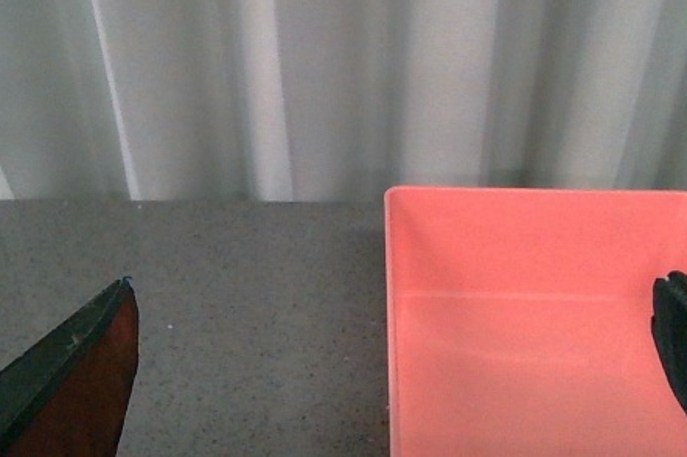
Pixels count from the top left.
Left or right of the claw is the bin near (549, 366)?
A) left B) right
-> B) right
What is the remaining forward travel for the fingers to reach the bin near (549, 366)?
A) 142 mm B) 244 mm
-> B) 244 mm
Would you say the end effector should go up or down, in its camera view, to point directly at the bin near (549, 366)?
A) up B) down
-> B) down
